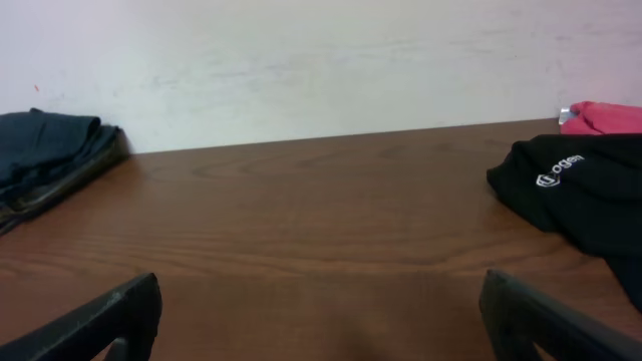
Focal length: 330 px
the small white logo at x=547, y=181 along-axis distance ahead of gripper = 0.239 m
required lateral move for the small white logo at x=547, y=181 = right
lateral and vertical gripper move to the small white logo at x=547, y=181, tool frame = right: 0.240 m and down: 0.072 m
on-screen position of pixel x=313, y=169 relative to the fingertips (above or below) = above
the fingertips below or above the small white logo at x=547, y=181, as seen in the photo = below
